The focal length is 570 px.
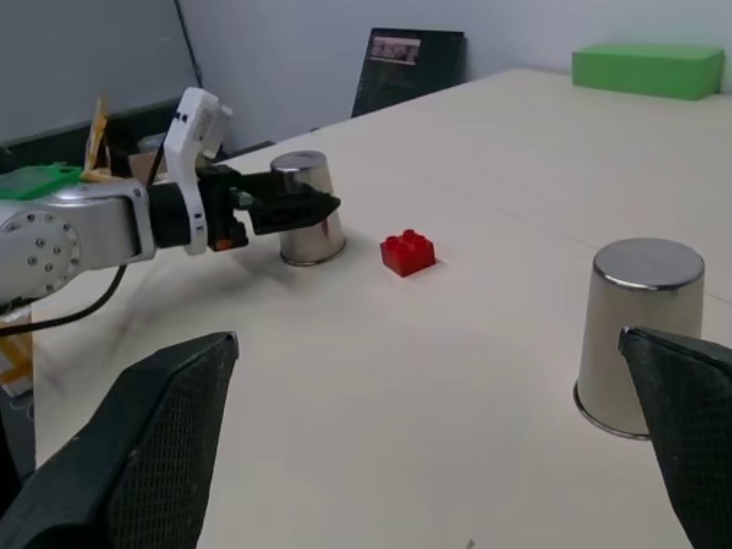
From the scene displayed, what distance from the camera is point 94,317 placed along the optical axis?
434 mm

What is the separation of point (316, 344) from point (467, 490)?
0.145 m

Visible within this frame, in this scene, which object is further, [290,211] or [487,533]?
[290,211]

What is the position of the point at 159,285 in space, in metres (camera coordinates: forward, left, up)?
(0.459, 0.166, -0.009)

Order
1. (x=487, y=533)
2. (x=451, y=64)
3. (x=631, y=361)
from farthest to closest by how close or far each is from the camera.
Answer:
1. (x=451, y=64)
2. (x=487, y=533)
3. (x=631, y=361)

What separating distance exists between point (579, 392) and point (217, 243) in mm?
268

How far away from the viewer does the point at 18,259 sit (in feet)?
1.110

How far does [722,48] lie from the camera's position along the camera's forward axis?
645 millimetres

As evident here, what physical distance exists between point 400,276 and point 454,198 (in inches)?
5.18

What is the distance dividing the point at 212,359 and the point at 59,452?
2.9 cm

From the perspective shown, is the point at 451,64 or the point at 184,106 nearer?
the point at 184,106

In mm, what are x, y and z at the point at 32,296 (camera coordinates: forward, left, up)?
(350, 206, -14)

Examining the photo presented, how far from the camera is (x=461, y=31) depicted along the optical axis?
943mm

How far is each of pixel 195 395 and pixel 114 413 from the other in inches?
0.53

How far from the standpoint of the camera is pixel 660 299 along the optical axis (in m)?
0.222

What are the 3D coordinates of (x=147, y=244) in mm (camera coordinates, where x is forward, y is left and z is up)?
(396, 151, 20)

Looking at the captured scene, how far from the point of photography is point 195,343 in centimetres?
9.1

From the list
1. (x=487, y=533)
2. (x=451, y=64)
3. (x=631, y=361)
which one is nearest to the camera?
(x=631, y=361)

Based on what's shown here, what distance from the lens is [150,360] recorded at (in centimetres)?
8.1

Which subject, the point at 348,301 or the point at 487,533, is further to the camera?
the point at 348,301

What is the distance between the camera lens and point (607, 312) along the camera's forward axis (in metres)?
0.241

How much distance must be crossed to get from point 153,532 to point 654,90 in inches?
29.92

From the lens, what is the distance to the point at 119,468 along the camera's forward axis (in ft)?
0.196
